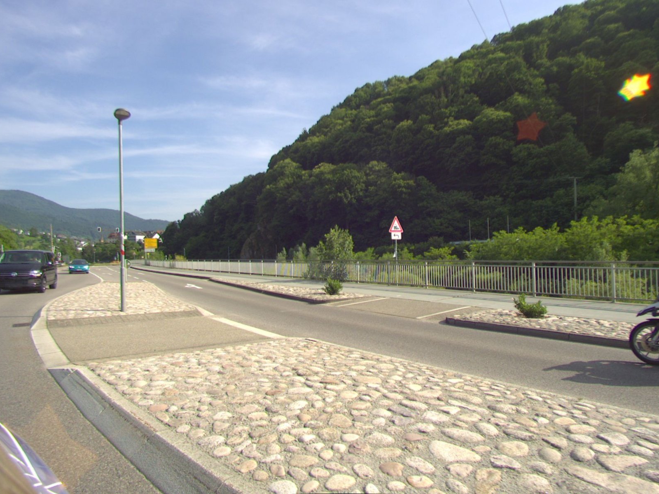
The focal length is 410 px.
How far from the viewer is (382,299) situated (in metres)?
15.2

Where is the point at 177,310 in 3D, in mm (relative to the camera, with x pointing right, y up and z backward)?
(-4250, -1722, -11726)

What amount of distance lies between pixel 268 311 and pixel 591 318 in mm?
8746

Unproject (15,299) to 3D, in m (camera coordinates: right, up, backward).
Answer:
(-12.04, -1.95, -16.27)

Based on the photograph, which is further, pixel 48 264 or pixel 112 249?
pixel 48 264

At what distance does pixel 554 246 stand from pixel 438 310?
133ft

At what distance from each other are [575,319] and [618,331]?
2.06m

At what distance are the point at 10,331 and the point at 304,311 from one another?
6976mm

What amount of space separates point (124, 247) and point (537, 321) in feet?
34.1

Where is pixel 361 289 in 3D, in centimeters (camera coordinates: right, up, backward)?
(154, -193, -1940)

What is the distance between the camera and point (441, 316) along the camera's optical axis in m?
11.2

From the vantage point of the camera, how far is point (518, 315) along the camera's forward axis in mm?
10398

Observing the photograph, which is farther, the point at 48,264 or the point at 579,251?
the point at 579,251

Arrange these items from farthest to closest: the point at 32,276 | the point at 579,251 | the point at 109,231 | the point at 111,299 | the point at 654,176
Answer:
the point at 109,231 → the point at 654,176 → the point at 579,251 → the point at 32,276 → the point at 111,299

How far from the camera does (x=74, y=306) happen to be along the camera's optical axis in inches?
468

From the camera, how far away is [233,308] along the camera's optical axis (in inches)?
540

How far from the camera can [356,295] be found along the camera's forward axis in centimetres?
1696

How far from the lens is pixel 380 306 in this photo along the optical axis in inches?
543

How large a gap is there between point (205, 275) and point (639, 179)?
65.4m

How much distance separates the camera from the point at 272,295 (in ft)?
59.4

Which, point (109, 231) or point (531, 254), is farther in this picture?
point (109, 231)

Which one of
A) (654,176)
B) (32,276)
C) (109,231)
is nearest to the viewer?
(32,276)

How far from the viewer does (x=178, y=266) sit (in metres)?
53.2
